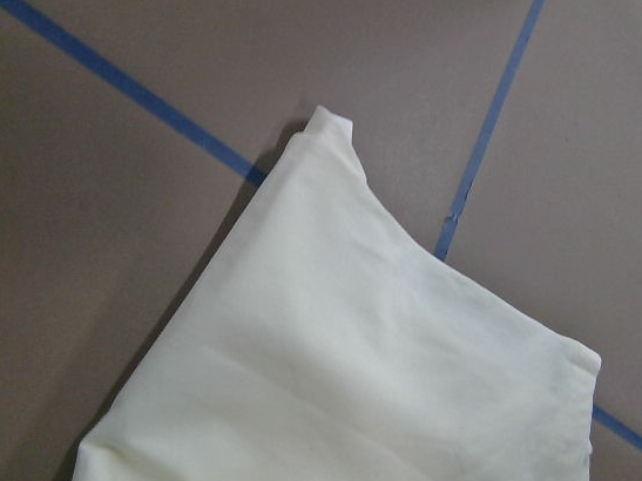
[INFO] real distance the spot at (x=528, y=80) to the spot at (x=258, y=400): 0.329 m.
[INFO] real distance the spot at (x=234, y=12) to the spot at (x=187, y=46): 0.040 m.
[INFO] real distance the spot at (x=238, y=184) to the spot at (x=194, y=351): 0.095 m.
